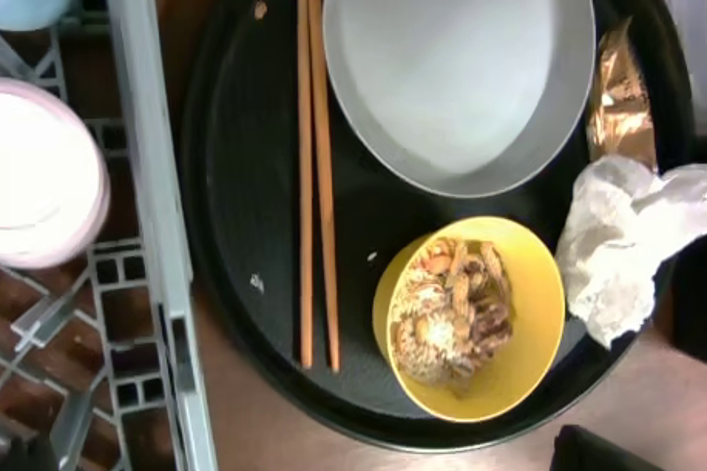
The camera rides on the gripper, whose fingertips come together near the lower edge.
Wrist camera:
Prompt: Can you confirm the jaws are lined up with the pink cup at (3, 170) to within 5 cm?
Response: No.

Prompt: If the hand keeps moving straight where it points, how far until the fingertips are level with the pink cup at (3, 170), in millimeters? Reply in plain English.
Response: The pink cup at (3, 170) lies ahead of the gripper tips, along the gripper axis, by 89 mm.

